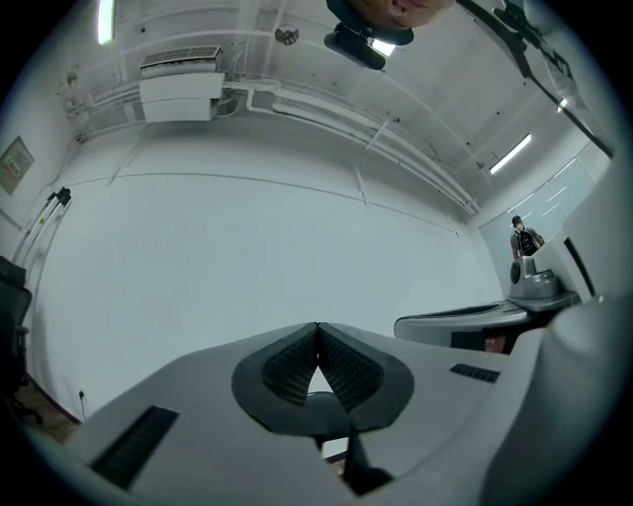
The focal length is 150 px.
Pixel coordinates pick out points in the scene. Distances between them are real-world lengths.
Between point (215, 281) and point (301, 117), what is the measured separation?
5.107ft

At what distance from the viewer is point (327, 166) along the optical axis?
1479mm

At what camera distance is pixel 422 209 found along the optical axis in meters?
1.962

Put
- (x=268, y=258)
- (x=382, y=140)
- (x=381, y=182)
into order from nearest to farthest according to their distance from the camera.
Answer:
(x=268, y=258)
(x=382, y=140)
(x=381, y=182)

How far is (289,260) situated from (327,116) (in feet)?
4.687

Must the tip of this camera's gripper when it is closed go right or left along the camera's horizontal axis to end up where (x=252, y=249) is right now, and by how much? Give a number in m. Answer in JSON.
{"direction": "left", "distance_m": 0.389}

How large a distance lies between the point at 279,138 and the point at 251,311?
1720 millimetres

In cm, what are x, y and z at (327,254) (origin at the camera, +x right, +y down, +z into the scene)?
(8.5, 2.4, 104.3)

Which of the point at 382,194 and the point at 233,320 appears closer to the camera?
the point at 233,320

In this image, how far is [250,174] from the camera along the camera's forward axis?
3.563ft

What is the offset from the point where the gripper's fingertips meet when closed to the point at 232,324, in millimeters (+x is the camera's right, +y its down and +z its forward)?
(-434, 327, 557)

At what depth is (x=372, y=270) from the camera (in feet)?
3.716

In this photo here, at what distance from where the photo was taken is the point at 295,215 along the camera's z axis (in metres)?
1.074

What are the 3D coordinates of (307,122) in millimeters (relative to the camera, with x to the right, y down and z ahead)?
(-84, -1255, 1181)

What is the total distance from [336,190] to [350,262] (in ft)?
2.378

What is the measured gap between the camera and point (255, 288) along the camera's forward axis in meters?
0.786

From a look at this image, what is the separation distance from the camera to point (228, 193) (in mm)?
953

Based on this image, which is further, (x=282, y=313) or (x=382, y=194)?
(x=382, y=194)

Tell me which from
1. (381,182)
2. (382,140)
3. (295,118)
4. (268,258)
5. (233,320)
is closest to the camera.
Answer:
(233,320)

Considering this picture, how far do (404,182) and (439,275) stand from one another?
151.5 centimetres

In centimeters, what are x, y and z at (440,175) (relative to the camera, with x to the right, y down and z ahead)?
(194.3, -118.2, 177.6)

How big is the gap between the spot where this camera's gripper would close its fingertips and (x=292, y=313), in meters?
0.769

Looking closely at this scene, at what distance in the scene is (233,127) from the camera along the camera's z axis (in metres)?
1.263

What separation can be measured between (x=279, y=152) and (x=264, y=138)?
0.289 metres

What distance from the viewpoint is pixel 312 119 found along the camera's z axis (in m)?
1.151

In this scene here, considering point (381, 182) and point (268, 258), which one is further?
point (381, 182)

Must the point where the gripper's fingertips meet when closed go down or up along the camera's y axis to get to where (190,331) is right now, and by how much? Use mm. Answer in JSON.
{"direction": "down", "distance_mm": 354}
